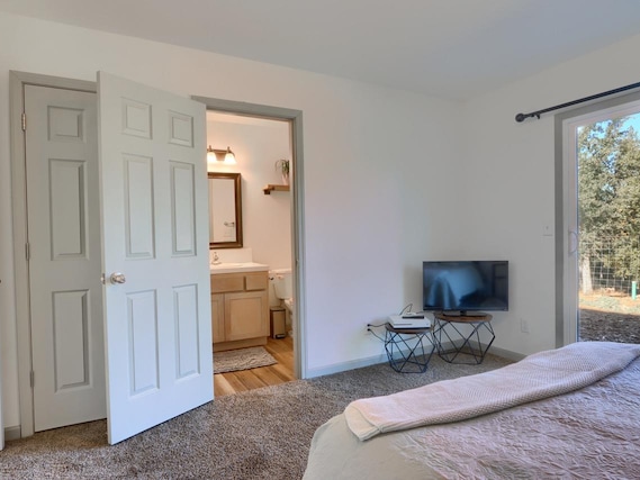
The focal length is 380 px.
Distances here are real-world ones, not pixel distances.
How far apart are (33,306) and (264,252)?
2626mm

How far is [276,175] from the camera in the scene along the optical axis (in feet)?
15.5

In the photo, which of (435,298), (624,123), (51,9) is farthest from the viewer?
(435,298)

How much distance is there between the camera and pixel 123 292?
211 centimetres

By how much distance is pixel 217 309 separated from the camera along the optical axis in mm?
3720

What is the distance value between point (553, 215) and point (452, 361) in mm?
1477

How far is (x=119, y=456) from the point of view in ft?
6.41

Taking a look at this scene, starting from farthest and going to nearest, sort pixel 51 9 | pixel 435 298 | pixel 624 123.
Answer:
pixel 435 298
pixel 624 123
pixel 51 9

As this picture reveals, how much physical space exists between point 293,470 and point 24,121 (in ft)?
7.79

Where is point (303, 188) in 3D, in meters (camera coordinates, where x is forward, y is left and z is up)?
(2.99, 0.13, 0.40)

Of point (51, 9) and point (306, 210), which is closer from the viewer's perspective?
point (51, 9)

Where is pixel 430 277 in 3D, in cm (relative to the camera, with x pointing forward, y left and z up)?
(339, -97, -33)

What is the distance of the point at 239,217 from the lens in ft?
14.6

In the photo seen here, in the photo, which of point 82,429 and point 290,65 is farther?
point 290,65

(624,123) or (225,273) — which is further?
(225,273)

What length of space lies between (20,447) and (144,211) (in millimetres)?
1424

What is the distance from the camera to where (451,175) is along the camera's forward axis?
381cm

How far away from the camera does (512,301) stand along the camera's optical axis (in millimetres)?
3437

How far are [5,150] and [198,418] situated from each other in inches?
75.6

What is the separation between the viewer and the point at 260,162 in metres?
4.61

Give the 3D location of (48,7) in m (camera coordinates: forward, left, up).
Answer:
(2.10, 1.49, 1.28)

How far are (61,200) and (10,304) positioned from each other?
0.64 meters

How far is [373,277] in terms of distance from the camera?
3354mm
